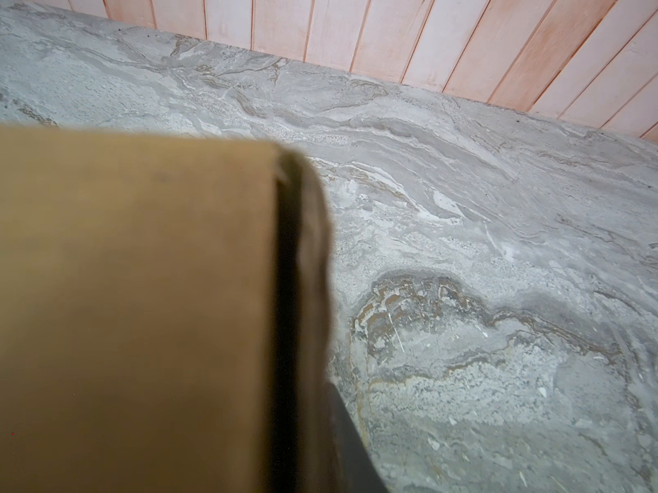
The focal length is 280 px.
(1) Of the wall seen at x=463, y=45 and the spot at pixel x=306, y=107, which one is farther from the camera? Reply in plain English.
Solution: Of the spot at pixel x=306, y=107 and the wall seen at x=463, y=45, the more remote from the camera is the wall seen at x=463, y=45.
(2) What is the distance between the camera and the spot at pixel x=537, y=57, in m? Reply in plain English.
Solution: The depth of the spot at pixel x=537, y=57 is 0.402m.
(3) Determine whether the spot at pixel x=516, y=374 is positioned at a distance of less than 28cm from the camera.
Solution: yep
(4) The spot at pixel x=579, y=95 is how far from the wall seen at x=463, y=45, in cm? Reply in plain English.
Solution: A straight line from the wall seen at x=463, y=45 to the spot at pixel x=579, y=95 would be 19.3cm long.
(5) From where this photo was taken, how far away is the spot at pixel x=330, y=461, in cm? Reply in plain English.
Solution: The distance between the lens and the spot at pixel x=330, y=461 is 6.6cm.
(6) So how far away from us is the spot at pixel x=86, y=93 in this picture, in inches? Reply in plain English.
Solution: The distance between the lens and the spot at pixel x=86, y=93 is 10.1in.
